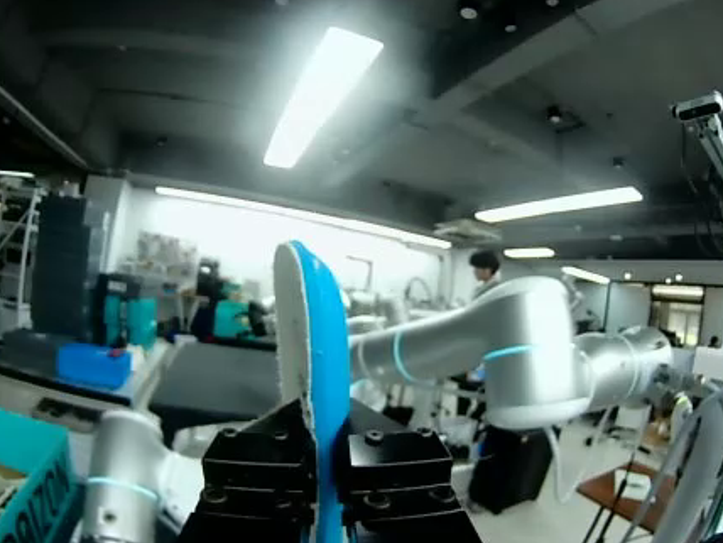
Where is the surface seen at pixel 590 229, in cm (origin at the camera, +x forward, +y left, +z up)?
(478.9, -363.5, 65.5)

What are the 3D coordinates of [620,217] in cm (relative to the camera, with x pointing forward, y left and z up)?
(415.1, -379.2, 77.0)

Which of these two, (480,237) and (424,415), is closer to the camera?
(424,415)

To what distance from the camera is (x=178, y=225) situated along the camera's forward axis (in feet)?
15.253

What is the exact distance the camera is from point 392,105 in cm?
297.3

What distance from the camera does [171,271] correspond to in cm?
454.1

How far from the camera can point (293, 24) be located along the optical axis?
2072mm

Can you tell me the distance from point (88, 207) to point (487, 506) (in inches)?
108.62

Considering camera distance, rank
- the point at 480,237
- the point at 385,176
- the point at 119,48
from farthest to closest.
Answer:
the point at 480,237, the point at 385,176, the point at 119,48

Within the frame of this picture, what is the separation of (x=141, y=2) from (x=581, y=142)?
4.060 m

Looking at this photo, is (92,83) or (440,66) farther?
(92,83)

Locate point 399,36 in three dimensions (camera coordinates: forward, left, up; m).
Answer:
(2.115, -0.306, 1.642)

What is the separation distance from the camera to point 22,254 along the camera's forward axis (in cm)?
274.5

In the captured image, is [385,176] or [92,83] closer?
[92,83]

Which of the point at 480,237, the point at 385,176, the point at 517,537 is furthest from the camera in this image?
the point at 480,237

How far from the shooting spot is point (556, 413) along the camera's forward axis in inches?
13.78

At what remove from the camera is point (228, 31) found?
2008 mm

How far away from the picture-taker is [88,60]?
220.4 centimetres

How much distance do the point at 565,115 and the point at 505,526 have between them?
320.5cm

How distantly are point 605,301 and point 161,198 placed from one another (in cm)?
724.4

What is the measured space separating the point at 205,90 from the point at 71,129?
1.948 metres

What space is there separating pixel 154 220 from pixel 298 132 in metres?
3.212

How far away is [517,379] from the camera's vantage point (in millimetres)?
369
